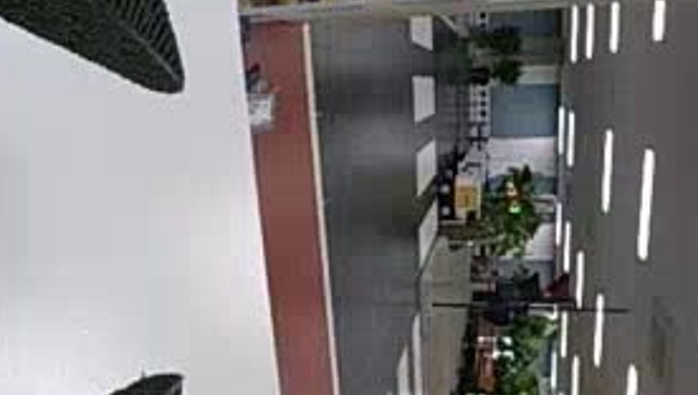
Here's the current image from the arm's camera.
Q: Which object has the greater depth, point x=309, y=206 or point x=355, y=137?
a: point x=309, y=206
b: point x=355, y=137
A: b
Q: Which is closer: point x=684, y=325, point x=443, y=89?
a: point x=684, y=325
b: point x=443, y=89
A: a
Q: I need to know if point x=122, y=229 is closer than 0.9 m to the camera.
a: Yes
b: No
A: a
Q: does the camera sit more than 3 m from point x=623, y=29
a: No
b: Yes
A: b
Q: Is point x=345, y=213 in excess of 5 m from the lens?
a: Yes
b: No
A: b
